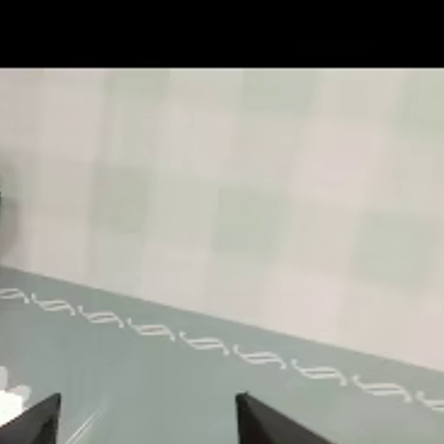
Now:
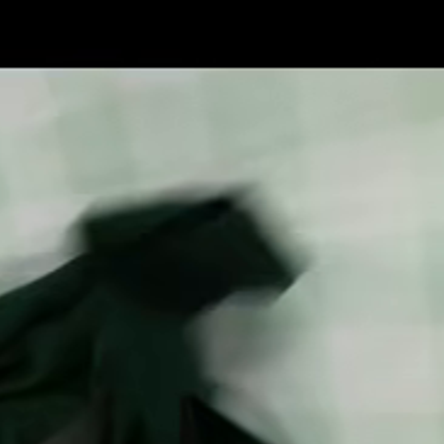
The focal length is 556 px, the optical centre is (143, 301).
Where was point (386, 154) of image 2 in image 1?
out of view
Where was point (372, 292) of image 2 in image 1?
out of view
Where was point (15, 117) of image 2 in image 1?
out of view
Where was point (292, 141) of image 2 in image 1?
out of view
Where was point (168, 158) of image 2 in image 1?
out of view
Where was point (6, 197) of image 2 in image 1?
out of view
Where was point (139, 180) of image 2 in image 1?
out of view
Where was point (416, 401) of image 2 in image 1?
out of view
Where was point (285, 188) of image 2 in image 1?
out of view
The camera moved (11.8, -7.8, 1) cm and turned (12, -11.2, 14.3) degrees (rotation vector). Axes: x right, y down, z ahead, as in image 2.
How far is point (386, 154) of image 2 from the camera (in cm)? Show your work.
In image 1: out of view, so can't triangulate
Depth by eye ≈ 22.8 cm
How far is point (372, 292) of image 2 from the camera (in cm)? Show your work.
In image 1: out of view, so can't triangulate
Depth by eye ≈ 24.1 cm
